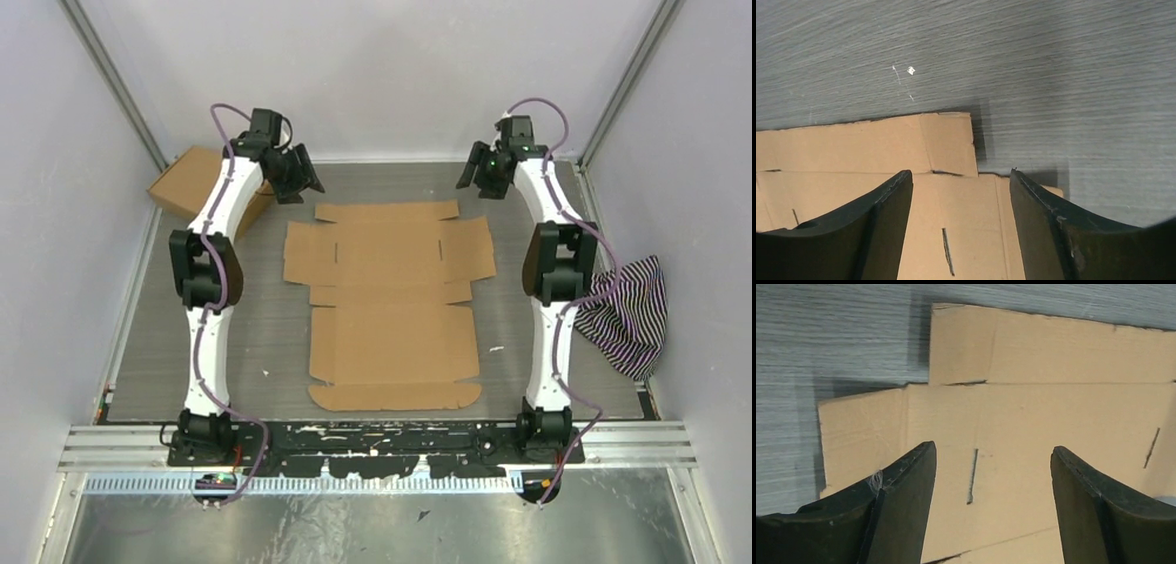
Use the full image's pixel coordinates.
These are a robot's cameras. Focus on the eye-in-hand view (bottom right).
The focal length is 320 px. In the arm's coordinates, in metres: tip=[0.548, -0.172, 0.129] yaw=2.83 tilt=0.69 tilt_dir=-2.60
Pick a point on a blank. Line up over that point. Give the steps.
Blank: at (1059, 416)
Spot straight below the gripper: (924, 384)
Error right in the picture ≈ 0.133 m
Error up in the picture ≈ -0.052 m
Picture right, in the arm's axes = (cos(yaw), sin(yaw)) = (cos(2.83), sin(2.83)) = (-0.952, 0.307)
Picture up, in the arm's axes = (-sin(yaw), cos(yaw)) = (-0.307, -0.952)
Move = error right × picture right + error up × picture up = 0.133 × (-0.952, 0.307) + (-0.052) × (-0.307, -0.952) = (-0.111, 0.090) m
Target = tip + move = (0.548, -0.172) + (-0.111, 0.090) = (0.437, -0.082) m
Distance to move = √((-0.111)² + 0.090²) = 0.143 m
Lined up already (within 0.02 m)? 0.143 ≥ 0.02, so no
